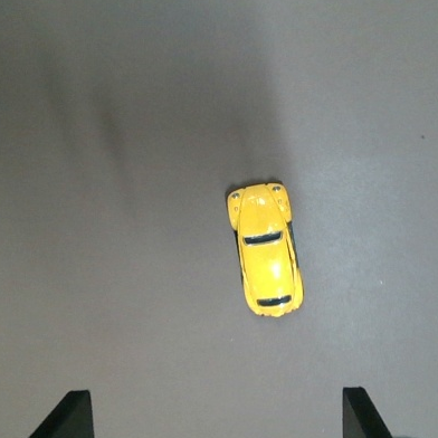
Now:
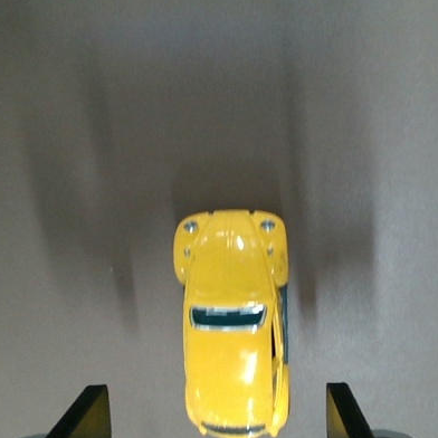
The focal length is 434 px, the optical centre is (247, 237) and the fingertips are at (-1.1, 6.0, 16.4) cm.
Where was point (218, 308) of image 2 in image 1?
[257, 235]
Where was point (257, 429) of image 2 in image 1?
[286, 299]
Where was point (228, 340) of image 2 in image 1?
[265, 249]
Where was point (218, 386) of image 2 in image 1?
[262, 274]
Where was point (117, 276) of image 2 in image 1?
[191, 235]
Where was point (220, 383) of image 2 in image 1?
[263, 273]
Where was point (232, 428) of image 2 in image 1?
[273, 298]
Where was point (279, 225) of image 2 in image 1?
[282, 187]
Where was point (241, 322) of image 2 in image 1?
[270, 239]
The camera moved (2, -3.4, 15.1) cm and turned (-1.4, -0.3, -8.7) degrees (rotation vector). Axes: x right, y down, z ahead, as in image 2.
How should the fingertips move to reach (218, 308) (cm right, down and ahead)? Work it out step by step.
Match in image 1: (257, 235)
Lens distortion: small
With the camera's turn undone = (257, 235) rotated by (1.4, 0.3, 8.7) degrees = (260, 226)
Parallax in y = 226 − 308 = -82 px
Pixels from centre = 226 − 237 = -11 px
Depth = (focal length × move down − pixels from centre × move ahead) ÷ parallax = (434 × (-3.4) − (-11) × 15.1) ÷ (-82) = (-1475.6 − (-166.1)) ÷ (-82) = -1309.5 ÷ (-82) = 16.0 cm
Right of the camera = (x − centre x) × depth ÷ focal length = (218 − 247) × 16.0 ÷ 434 = -1.1 cm
Down from the camera = (y − centre y) × depth ÷ focal length = (308 − 237) × 16.0 ÷ 434 = 2.6 cm
Offset = (right, down, depth) − fingertips = (-1.1, 2.6, 16.0) − (-1.1, 6.0, 16.4) = (0.0, -3.4, -0.4) cm
If I closed now, would that point be between the fingertips? no
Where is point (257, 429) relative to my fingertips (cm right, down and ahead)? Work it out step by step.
Match in image 1: (286, 299)
Lens distortion: small
With the camera's turn undone = (286, 299) rotated by (1.4, 0.3, 8.7) degrees = (279, 294)
Parallax in y = 294 − 429 = -135 px
Pixels from centre = 294 − 237 = 57 px
Depth = (focal length × move down − pixels from centre × move ahead) ÷ parallax = (434 × (-3.4) − 57 × 15.1) ÷ (-135) = (-1475.6 − 860.7) ÷ (-135) = -2336.3 ÷ (-135) = 17.3 cm
Right of the camera = (x − centre x) × depth ÷ focal length = (257 − 247) × 17.3 ÷ 434 = 0.4 cm
Down from the camera = (y − centre y) × depth ÷ focal length = (429 − 237) × 17.3 ÷ 434 = 7.7 cm
Offset = (right, down, depth) − fingertips = (0.4, 7.7, 17.3) − (-1.1, 6.0, 16.4) = (1.5, 1.7, 0.9) cm
If I closed now, would that point be between the fingertips? no
